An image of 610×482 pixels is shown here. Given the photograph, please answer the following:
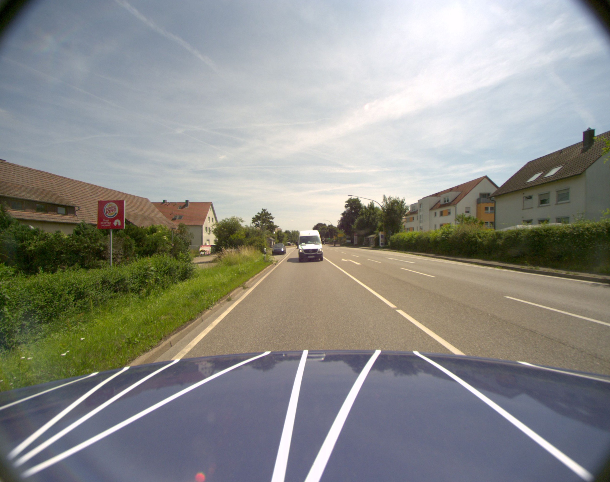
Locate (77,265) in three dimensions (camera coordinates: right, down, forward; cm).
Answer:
(-1646, 157, 1543)

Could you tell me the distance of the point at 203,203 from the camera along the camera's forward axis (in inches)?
2063

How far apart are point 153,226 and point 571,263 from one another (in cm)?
3760

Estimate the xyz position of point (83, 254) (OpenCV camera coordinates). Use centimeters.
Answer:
(-1728, 85, 1665)

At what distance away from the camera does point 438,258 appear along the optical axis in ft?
55.5

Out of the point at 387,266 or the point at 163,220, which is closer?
the point at 387,266

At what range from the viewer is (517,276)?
8.80 m

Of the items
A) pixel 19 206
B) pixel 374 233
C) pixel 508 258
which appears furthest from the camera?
pixel 374 233

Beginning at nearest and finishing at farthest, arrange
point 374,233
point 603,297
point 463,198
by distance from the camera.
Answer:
point 603,297, point 463,198, point 374,233

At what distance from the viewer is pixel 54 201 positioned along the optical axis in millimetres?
21095

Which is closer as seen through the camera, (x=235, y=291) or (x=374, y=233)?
(x=235, y=291)

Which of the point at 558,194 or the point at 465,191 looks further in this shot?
the point at 465,191

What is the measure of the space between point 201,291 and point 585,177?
108 feet

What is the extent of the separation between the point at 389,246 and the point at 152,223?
36531mm

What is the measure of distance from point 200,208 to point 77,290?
5069 cm

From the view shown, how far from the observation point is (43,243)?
14871mm

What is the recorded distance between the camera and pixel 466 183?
4544 cm

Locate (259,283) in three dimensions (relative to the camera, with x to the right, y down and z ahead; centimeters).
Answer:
(-191, 166, 883)

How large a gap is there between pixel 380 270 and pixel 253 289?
6913 millimetres

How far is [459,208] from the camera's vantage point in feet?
135

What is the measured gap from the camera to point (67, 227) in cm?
2192

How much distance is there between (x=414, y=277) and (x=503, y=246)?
686 cm

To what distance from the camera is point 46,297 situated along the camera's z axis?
4.85m
